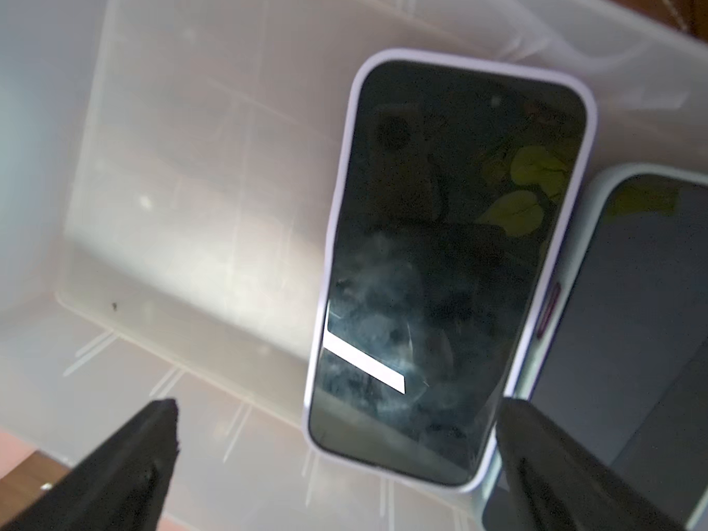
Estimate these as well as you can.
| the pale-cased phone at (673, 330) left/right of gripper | right |
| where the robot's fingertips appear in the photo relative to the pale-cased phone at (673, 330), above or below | below |
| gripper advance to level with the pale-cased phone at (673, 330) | 3.1 cm |
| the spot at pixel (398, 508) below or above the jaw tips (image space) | below |
